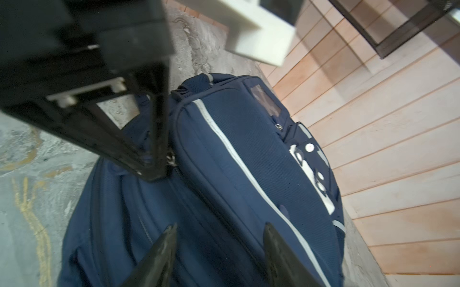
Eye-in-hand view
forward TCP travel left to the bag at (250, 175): 6.8 cm.
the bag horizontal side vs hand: Right.
